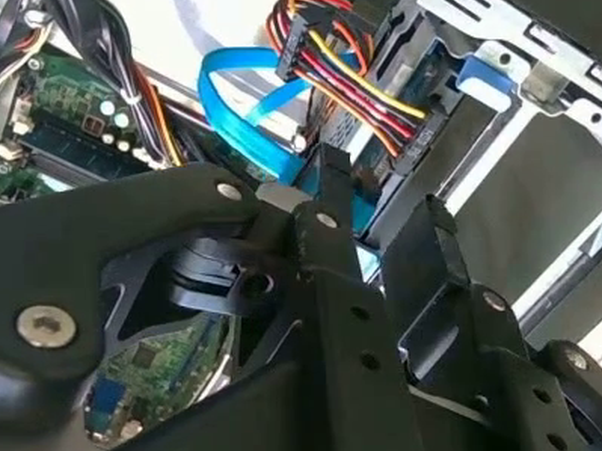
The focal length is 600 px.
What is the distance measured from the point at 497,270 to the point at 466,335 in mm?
167

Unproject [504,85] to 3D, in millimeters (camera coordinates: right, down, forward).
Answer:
(61, -42, 175)

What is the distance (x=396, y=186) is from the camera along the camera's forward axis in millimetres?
203

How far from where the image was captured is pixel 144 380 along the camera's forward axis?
458 mm

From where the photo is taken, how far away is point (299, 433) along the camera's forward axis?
77 millimetres

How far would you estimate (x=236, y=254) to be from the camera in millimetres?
109

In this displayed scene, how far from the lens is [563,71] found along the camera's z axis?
0.163 metres

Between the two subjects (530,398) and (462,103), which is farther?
(462,103)

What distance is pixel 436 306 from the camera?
126 millimetres

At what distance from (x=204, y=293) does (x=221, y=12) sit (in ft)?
0.836

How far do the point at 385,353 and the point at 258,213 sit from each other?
42mm

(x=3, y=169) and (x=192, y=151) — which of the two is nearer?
(x=192, y=151)

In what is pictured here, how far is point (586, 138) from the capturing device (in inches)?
9.40

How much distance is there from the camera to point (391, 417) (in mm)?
76

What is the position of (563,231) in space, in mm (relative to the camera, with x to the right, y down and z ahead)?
(95, 2, 211)

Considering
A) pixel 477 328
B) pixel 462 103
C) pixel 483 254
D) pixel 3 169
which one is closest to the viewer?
pixel 477 328

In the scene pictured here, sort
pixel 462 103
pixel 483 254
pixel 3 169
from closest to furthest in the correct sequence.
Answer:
1. pixel 462 103
2. pixel 483 254
3. pixel 3 169

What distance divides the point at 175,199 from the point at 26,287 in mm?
35

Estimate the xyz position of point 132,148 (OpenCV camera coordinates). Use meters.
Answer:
(-0.095, -0.043, 0.345)

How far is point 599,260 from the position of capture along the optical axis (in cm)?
19.0

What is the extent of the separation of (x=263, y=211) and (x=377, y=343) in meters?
0.041

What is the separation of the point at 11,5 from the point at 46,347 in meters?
0.222
